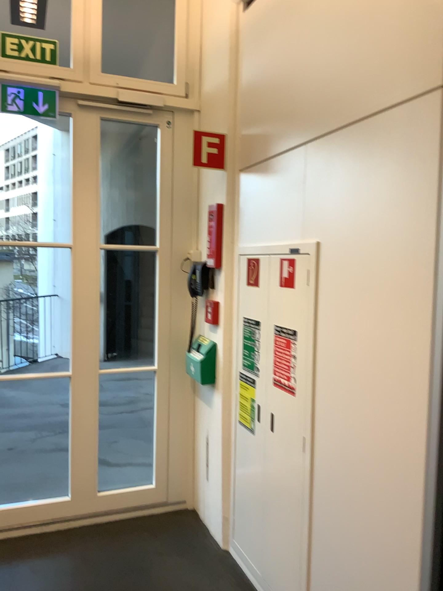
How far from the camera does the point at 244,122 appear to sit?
2.62 meters

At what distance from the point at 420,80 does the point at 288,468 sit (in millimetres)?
1587

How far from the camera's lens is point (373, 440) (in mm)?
1631

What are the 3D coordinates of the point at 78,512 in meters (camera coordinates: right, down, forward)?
(-0.88, 1.38, 3.04)

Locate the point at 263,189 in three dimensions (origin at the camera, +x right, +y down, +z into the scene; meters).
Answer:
(0.21, -0.49, 2.40)

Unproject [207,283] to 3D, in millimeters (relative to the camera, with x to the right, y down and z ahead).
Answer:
(-79, -31, 3006)

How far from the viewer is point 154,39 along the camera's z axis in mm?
4215

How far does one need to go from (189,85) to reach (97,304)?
1520mm

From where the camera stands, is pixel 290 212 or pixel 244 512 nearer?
pixel 290 212

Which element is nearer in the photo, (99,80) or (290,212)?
(290,212)

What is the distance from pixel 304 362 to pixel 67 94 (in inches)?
81.7

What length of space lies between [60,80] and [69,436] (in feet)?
7.00

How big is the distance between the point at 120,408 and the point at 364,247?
12.3ft

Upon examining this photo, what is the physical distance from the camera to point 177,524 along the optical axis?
310 cm

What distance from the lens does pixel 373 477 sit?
64.2 inches

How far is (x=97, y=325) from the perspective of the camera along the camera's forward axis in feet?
10.0

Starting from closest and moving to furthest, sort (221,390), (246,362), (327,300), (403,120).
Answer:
(403,120)
(327,300)
(246,362)
(221,390)

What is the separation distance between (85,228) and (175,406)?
1268 mm

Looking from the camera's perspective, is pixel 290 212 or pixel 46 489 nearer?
pixel 290 212

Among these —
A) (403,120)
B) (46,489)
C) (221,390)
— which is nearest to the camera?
(403,120)

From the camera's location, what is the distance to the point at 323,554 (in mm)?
1903

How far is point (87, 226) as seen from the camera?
2.97 meters

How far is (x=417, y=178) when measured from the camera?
1.44m
